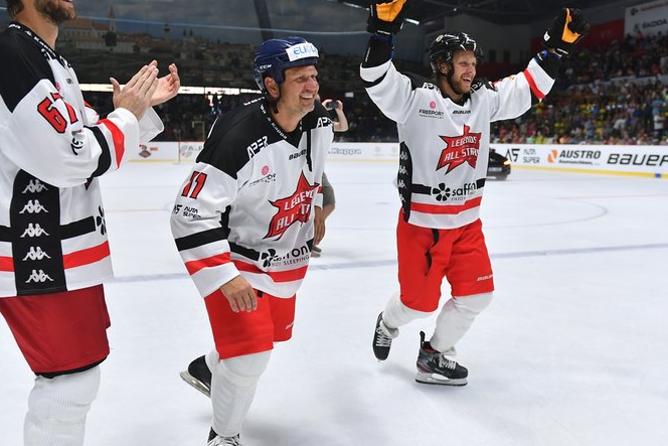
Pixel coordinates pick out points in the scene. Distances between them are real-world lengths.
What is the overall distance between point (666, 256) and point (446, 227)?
4.03 metres

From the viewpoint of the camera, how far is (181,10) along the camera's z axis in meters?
29.9

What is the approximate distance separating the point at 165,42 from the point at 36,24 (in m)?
28.5

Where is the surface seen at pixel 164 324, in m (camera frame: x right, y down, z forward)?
(-1.01, 0.61, 4.07)

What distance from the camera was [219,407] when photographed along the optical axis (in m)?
2.30

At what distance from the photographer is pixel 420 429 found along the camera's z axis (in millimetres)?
2670

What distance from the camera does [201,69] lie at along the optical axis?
94.0 ft

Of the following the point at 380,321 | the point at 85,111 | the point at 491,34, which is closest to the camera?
the point at 85,111

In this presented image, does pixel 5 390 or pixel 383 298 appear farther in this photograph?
pixel 383 298

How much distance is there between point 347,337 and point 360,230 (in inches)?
157

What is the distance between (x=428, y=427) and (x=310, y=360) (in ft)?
3.02

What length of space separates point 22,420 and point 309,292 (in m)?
2.35

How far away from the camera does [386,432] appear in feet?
8.68

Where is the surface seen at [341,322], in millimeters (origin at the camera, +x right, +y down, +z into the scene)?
(48, 610, 4138)

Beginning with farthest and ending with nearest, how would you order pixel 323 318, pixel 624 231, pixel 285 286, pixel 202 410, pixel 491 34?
pixel 491 34 → pixel 624 231 → pixel 323 318 → pixel 202 410 → pixel 285 286

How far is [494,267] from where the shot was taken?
18.5 feet

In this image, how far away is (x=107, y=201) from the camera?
1034 centimetres

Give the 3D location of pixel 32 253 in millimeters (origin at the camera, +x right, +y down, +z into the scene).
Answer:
(-770, 78, 1757)

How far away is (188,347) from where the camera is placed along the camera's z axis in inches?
144

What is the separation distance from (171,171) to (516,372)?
15.0 metres

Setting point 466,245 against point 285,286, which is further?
point 466,245

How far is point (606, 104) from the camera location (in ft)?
73.2
